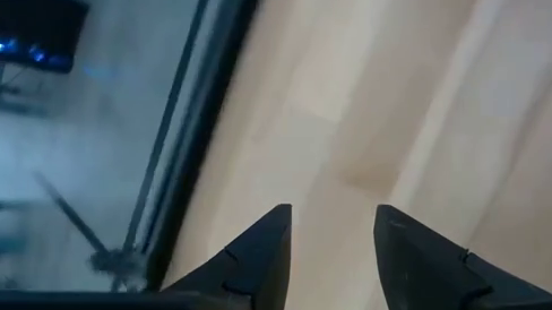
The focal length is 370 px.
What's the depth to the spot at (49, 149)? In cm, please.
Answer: about 261.1cm
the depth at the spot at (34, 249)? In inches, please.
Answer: about 103.1in
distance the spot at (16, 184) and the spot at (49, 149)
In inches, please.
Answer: about 23.0in
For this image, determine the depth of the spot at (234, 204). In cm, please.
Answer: about 27.0cm
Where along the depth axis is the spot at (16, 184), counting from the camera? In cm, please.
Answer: about 291.3cm
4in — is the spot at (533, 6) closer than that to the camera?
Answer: no
